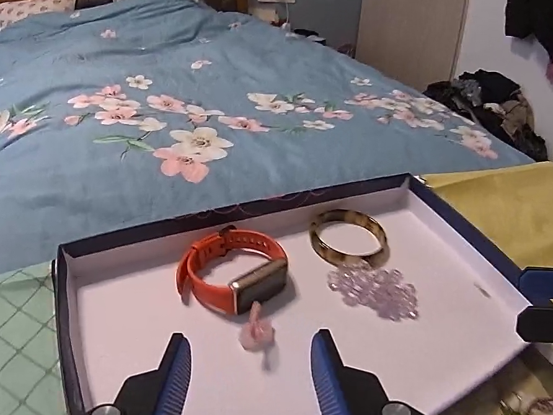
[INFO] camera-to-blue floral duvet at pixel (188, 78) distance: 34.8 inches.
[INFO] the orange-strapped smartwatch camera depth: 9.0 inches.
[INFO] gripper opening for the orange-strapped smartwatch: 2.6 inches.
